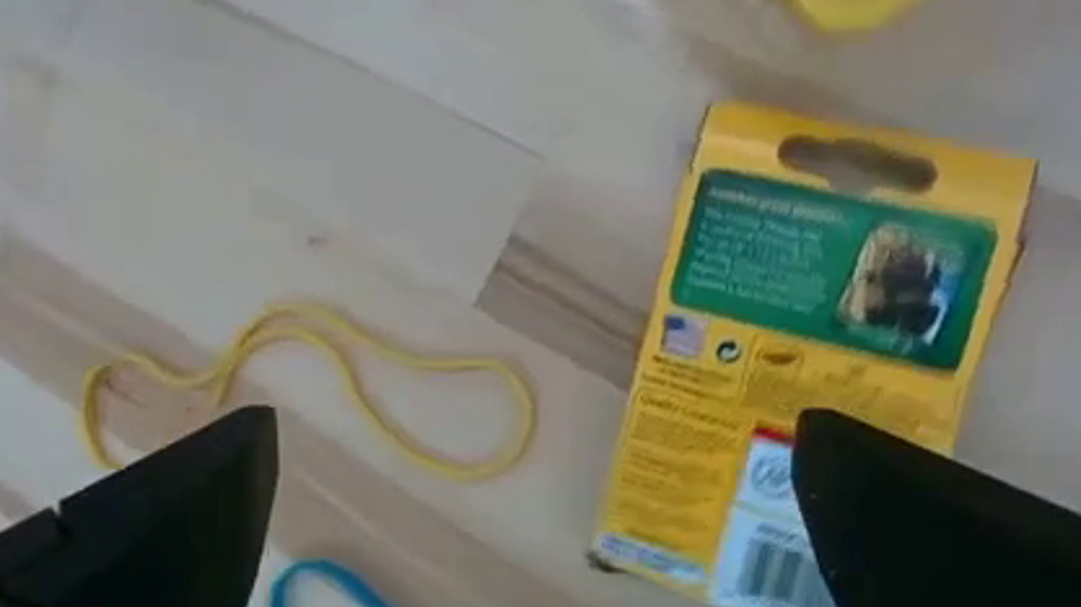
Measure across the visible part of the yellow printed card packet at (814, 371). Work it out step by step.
True size ≈ 6.8 cm
Endpoints: (648, 330), (962, 409)
Size in the image = √((962 - 648)² + (409 - 330)²) = 324 px
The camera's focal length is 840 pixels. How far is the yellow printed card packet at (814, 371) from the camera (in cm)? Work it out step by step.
Depth = focal length × true size / size in the image = 840 × 6.8 / 324 = 17.6 cm
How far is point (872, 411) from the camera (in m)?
0.183
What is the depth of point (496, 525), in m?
0.223
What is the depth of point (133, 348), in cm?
25.5
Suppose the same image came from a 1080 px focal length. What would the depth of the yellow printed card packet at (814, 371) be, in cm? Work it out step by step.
Depth = focal length × true size / size in the image = 1080 × 6.8 / 324 = 22.7 cm
